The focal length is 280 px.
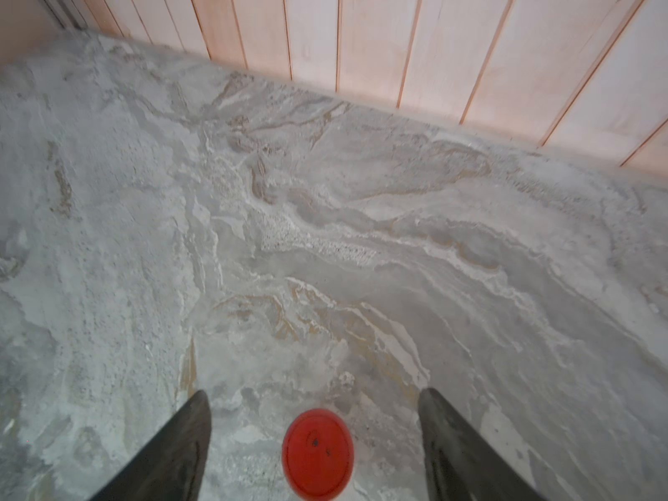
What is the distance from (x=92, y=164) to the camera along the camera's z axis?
0.894ft

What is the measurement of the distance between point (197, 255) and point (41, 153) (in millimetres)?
242

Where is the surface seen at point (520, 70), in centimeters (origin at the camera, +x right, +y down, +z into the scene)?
(15.8, -14.3, 24.7)

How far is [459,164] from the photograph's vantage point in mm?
252

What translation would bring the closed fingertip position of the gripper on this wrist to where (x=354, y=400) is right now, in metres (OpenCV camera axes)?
(0.016, 0.033, 0.072)

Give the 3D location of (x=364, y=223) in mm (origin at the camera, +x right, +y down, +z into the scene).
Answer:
(23, -20, 227)

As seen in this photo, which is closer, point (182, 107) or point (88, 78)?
point (182, 107)

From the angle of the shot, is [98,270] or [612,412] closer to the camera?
[612,412]

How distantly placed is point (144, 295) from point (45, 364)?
73 mm

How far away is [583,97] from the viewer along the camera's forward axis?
0.241m

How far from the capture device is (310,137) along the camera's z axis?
0.909ft

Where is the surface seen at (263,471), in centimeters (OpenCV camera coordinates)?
(-3.9, 11.3, 15.3)

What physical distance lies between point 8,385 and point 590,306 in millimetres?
388

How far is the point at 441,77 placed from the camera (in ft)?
0.916

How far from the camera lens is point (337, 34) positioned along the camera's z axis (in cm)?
29.6

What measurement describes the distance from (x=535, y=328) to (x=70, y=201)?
0.393m

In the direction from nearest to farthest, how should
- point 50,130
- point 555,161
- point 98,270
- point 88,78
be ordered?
point 98,270
point 555,161
point 50,130
point 88,78

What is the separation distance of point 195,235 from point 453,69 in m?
0.276

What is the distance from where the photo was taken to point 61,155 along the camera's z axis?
0.281 metres

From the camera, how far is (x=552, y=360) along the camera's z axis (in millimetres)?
175

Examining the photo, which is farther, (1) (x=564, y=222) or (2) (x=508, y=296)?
(1) (x=564, y=222)

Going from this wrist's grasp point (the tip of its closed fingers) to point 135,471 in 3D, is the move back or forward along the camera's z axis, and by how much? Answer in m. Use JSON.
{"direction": "back", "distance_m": 0.034}

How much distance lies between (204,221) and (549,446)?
0.267 m

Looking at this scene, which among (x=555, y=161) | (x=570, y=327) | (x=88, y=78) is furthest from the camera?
(x=88, y=78)

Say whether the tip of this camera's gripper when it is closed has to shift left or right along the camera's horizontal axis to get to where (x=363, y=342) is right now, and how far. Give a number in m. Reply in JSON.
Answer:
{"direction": "right", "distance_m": 0.023}

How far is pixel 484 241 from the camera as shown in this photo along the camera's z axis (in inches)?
8.47

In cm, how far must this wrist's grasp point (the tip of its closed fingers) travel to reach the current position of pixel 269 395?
8.9
